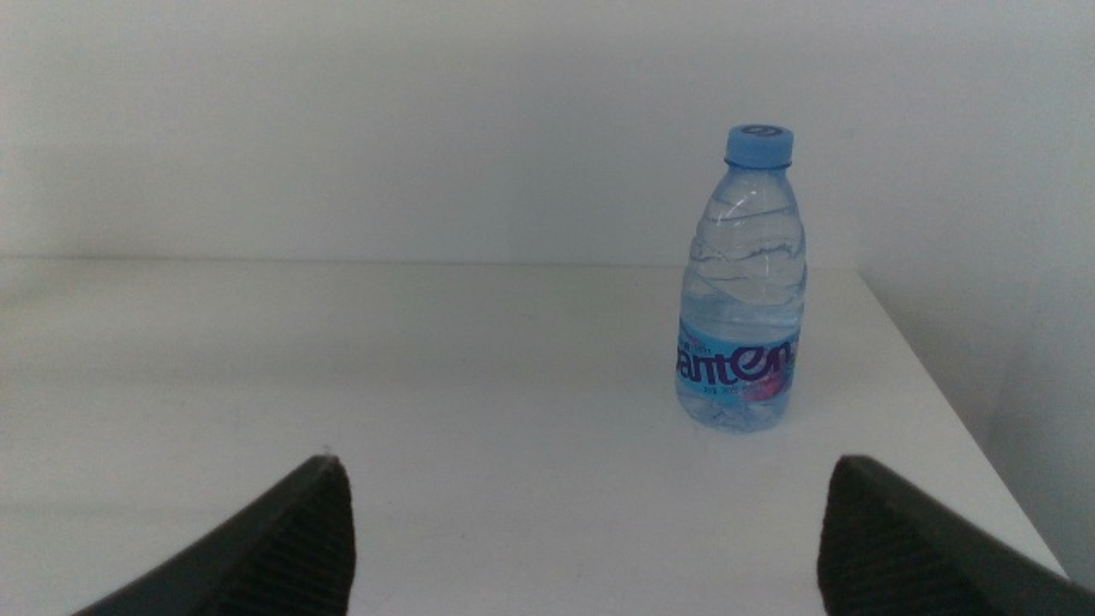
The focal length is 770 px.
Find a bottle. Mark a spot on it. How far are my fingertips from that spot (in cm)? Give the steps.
Where the fingertips would meet: pixel (590, 513), depth ≈ 11.9 cm
Bottle: pixel (743, 288), depth ≈ 40.6 cm
Forward = object depth − fingertip depth = 40.6 − 11.9 = 28.7 cm
Right of the fingertips ≈ 9.6 cm
Down from the fingertips ≈ -4.1 cm
Straight-line distance = √(forward² + right² + down²) = √(28.7² + 9.6² + (-4.1)²) = 30.5 cm
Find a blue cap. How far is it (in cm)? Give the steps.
Position in the image: (758, 144)
Edge pixels: (728, 147), (791, 147)
Apparent size = 791 − 728 = 63 px
Physical size ≈ 3.0 cm
Distance from the camera = focal length × physical size ÷ apparent size = 770 × 3.0 ÷ 63 = 36.7 cm
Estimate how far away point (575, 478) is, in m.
0.41
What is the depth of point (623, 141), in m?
0.60
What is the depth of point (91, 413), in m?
0.46
